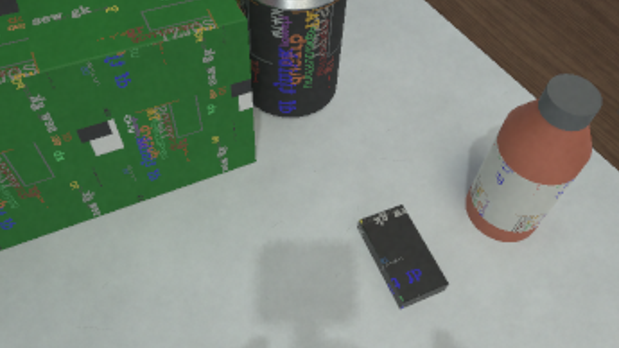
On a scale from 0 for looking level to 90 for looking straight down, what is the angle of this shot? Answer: 56 degrees.
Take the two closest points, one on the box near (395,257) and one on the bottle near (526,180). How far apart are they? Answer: 4.4 centimetres.
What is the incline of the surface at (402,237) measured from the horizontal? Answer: 0 degrees.
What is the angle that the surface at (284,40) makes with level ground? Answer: 90 degrees.
